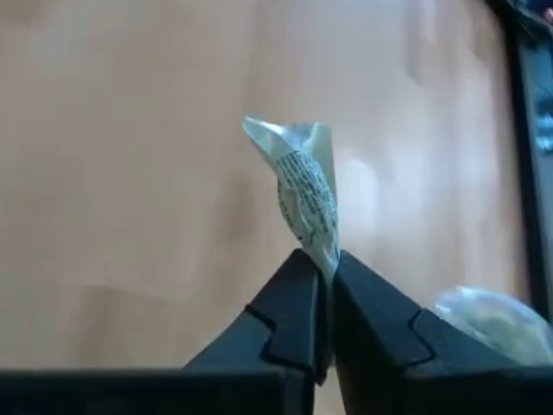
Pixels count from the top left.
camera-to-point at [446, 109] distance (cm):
40
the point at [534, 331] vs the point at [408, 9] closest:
point at [534, 331]
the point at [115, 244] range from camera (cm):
17
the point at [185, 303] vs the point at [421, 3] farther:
point at [421, 3]
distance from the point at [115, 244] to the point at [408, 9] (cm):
33
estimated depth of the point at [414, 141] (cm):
35
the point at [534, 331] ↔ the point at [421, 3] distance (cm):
28
